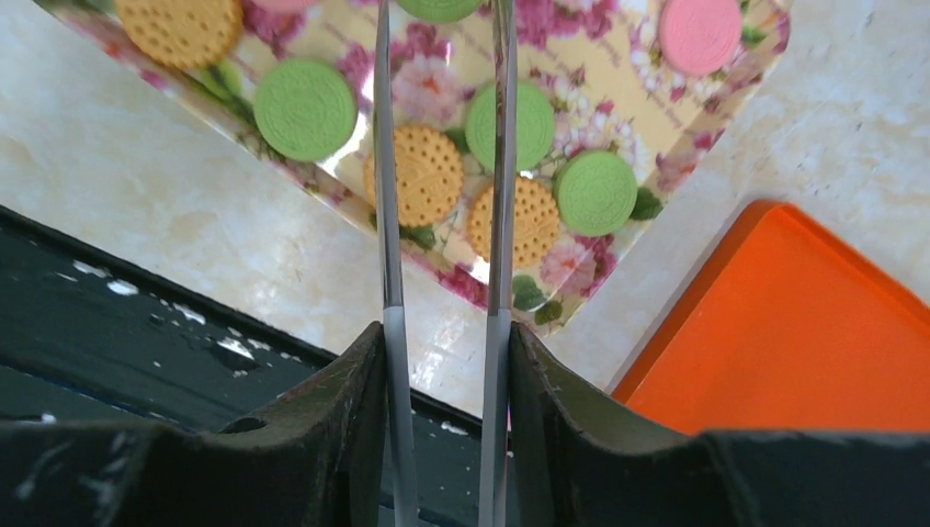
Q: If a robot sorting these two by position mixed up its rule and ordered them right-to-left instead of left-to-right, which comes first, the orange cookie @ x=185, y=32 or the pink cookie @ x=702, y=22?
A: The pink cookie
Q: Suppose the green cookie @ x=305, y=96 is rotated so it points at the pink cookie @ x=702, y=22. Does it then point left or right in the camera's view?
A: Right
